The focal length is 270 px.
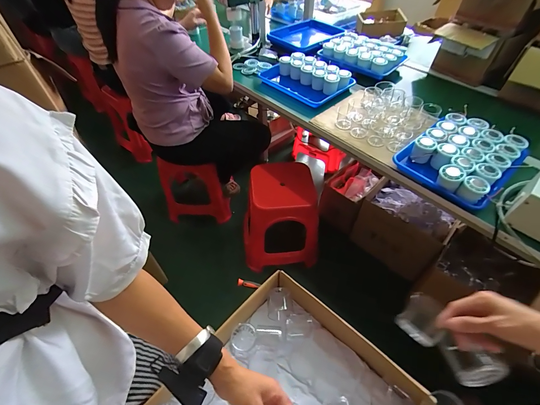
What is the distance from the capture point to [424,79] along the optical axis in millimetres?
1194

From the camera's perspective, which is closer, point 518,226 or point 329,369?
point 329,369

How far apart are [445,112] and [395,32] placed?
0.692 metres

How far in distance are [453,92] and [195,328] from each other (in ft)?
4.264

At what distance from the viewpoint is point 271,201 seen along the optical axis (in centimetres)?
112.3

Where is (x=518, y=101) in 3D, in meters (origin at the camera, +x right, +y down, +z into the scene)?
(0.893, -0.364, 0.980)

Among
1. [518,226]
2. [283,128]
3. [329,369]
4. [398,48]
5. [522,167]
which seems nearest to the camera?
[329,369]

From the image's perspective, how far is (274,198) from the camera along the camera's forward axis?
3.701 feet

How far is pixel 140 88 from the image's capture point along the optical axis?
0.968 metres

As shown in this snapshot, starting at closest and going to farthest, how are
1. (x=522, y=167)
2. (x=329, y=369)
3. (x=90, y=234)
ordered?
(x=90, y=234), (x=329, y=369), (x=522, y=167)

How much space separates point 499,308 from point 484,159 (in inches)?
19.83

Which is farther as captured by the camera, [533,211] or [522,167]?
[522,167]

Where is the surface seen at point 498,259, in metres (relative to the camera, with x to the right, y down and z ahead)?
(0.952, 0.237, 1.135)

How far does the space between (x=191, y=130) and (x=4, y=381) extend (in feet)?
3.362

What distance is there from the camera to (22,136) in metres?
0.179

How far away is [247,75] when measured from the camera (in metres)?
1.157

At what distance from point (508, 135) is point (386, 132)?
12.47 inches

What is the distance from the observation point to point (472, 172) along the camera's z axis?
26.89 inches

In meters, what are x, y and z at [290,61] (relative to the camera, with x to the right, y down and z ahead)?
(0.084, -0.572, 1.103)

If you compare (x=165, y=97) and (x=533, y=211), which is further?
(x=165, y=97)

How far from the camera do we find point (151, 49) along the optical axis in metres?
0.878

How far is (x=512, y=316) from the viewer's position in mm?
343

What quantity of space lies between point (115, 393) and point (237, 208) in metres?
1.185
